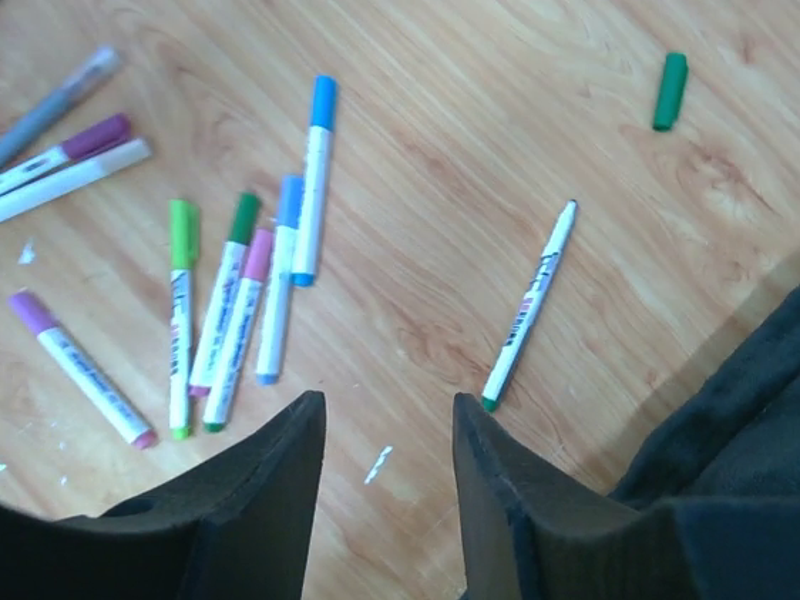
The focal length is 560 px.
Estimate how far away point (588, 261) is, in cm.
32.0
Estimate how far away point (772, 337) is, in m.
0.27
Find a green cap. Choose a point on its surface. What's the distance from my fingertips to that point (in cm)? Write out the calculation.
Where the fingertips would meet: pixel (387, 407), depth ≈ 14.9 cm
Green cap: pixel (669, 90), depth ≈ 31.0 cm
Forward = object depth - fingertip depth = 31.0 - 14.9 = 16.1 cm
Right of the fingertips ≈ 15.2 cm
Down from the fingertips ≈ -15.7 cm
Total distance = √(forward² + right² + down²) = √(16.1² + 15.2² + (-15.7)²) = 27.1 cm
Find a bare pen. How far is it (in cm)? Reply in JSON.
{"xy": [527, 307], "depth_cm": 31.5}
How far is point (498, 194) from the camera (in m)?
0.32
